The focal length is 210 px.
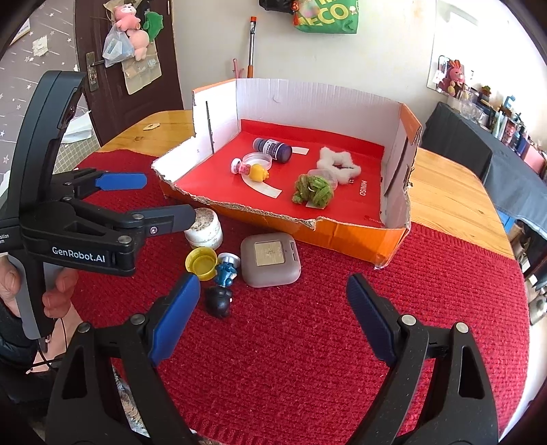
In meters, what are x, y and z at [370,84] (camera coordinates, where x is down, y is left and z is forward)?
(-0.777, -0.574, 0.948)

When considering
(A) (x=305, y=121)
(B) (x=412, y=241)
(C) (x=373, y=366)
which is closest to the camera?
(C) (x=373, y=366)

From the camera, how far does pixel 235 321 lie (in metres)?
0.151

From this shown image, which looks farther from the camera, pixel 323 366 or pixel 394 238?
pixel 394 238

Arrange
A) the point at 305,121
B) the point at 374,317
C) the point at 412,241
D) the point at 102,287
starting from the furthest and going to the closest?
1. the point at 305,121
2. the point at 412,241
3. the point at 102,287
4. the point at 374,317

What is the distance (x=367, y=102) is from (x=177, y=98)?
1716 millimetres

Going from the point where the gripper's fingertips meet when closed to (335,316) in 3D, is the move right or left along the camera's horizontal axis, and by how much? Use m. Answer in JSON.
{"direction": "right", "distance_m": 0.050}

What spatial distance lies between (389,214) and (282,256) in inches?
5.11

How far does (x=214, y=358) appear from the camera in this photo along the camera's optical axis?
0.421 feet

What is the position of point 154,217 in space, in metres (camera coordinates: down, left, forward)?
(-0.001, 0.072, 0.114)

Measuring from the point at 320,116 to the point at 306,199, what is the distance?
0.166m

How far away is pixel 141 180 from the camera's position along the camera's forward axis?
195mm

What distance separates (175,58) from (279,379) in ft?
6.283

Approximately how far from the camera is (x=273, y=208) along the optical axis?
0.745 ft

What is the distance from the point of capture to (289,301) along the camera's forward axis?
162mm

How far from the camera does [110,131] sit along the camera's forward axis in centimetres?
97.4

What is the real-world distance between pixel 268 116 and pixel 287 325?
0.323 meters

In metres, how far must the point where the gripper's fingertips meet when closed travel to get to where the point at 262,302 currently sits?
0.047

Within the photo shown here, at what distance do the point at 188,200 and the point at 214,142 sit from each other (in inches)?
5.31

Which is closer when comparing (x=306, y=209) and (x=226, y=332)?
(x=226, y=332)

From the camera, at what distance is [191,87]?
4.491 ft

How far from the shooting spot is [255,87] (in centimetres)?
30.8

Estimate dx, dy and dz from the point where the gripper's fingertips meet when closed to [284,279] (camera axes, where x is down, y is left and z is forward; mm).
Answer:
(12, -8, 34)

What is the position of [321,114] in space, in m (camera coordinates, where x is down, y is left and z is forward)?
(-0.165, -0.078, 0.302)

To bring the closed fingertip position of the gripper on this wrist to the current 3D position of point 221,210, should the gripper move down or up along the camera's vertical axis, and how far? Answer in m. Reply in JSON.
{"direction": "up", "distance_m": 0.045}

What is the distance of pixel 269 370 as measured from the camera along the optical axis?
0.123m

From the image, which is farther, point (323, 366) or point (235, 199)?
point (235, 199)
